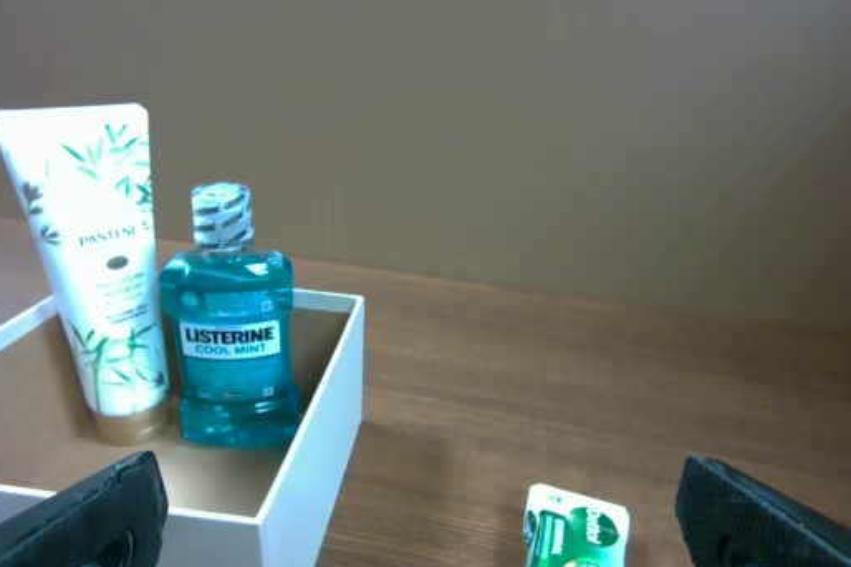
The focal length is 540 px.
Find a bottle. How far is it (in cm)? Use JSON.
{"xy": [234, 339], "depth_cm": 32.0}
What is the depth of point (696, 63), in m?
0.506
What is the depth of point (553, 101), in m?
0.542
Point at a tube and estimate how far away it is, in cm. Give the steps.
Pixel: (106, 259)
Opposite edges: (66, 109), (90, 408)
Apparent size = √((90 - 66)² + (408 - 109)²) = 300 px
Physical size ≈ 18.1 cm
Depth = focal length · physical size / apparent size = 540 · 18.1 / 300 = 32.6 cm
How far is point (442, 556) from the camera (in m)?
0.298
